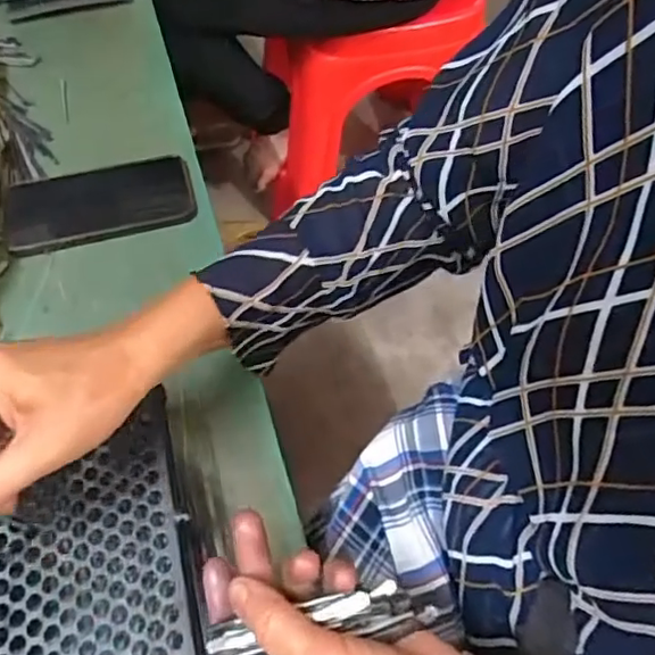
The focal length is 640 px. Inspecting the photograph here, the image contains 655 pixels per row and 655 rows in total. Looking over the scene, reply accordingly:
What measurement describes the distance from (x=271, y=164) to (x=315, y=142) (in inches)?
4.66

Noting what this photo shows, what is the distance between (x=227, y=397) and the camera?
46.5 centimetres

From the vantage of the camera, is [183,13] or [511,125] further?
[183,13]

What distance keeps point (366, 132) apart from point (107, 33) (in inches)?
35.11

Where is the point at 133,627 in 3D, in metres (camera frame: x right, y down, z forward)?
(-0.102, 0.151, 0.353)

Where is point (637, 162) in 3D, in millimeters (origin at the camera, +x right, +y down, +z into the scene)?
(124, -68, 267)

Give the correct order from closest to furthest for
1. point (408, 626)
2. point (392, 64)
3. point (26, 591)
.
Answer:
1. point (408, 626)
2. point (26, 591)
3. point (392, 64)

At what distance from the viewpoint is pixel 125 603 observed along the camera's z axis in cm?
35.7

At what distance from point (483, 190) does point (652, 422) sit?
0.492 ft

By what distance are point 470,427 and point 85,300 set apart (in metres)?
0.317

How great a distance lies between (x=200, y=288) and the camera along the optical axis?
344mm

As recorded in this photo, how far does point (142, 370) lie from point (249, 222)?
1.017 meters

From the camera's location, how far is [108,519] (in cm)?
37.5

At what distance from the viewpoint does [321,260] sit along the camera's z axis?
37.2 cm

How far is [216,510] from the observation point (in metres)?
0.451

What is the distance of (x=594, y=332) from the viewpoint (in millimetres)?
297

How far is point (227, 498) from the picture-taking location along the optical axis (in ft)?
1.493

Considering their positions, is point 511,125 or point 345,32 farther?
point 345,32

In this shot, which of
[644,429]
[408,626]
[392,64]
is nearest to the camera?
[644,429]

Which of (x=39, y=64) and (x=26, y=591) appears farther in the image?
(x=39, y=64)

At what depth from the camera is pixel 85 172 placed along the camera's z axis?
567 millimetres

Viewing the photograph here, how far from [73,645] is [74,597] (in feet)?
0.070

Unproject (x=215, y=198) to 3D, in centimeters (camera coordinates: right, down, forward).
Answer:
(-24.2, -27.7, 132.8)
